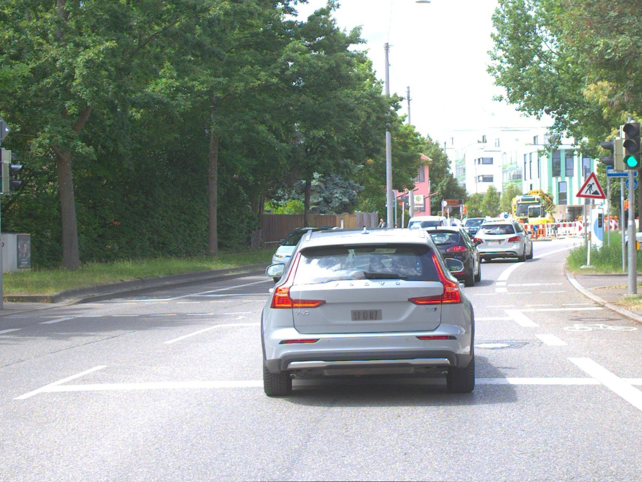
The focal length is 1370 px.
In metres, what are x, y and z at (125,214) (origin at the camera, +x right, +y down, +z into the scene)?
(-6.89, -0.92, 48.65)

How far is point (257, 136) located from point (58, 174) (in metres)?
7.66

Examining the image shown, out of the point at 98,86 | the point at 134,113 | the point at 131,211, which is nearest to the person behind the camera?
the point at 98,86

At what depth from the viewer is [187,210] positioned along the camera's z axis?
2113 inches

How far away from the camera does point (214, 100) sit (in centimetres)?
4376

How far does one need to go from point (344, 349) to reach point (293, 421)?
2.49ft

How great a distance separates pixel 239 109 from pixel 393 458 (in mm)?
37734

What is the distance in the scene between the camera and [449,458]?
8.98m

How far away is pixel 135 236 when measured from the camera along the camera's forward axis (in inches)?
1931

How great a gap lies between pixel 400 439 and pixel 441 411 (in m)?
1.46

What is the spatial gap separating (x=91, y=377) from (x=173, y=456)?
5.61 meters

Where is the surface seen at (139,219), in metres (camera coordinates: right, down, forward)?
(-6.56, -0.77, 49.75)

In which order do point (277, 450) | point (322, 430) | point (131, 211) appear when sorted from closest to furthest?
point (277, 450) → point (322, 430) → point (131, 211)

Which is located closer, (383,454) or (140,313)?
(383,454)

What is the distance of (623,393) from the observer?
12.2 m

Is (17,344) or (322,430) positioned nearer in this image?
(322,430)

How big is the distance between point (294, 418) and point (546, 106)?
27789mm

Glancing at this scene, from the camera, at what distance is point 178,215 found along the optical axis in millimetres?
52809

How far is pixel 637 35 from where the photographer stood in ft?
72.4

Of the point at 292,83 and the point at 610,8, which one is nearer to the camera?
the point at 610,8

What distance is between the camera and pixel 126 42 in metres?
30.6

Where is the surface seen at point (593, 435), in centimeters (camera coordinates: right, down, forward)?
(195, 138, 984)

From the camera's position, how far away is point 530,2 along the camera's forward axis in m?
38.9
